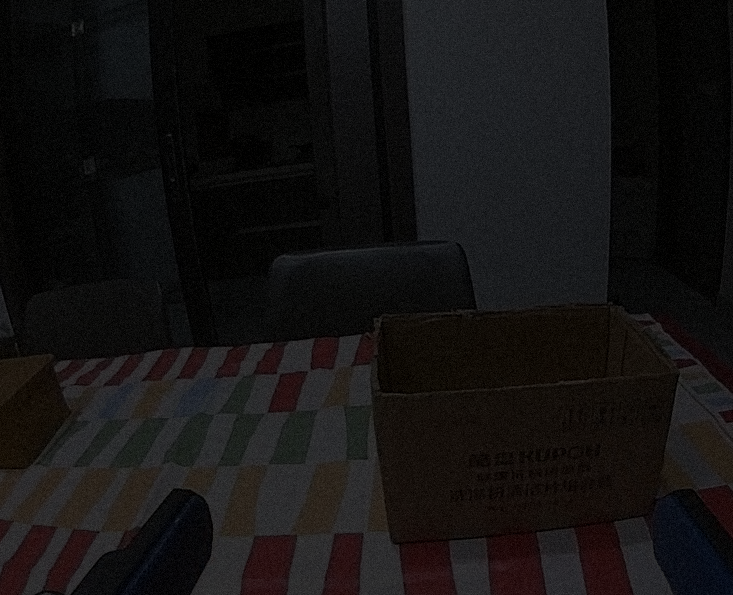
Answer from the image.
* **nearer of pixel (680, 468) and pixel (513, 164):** pixel (680, 468)
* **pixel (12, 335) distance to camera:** 179 cm
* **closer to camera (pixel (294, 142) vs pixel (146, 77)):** pixel (146, 77)
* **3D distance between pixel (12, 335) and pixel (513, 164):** 192 cm
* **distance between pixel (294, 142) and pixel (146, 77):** 219 cm
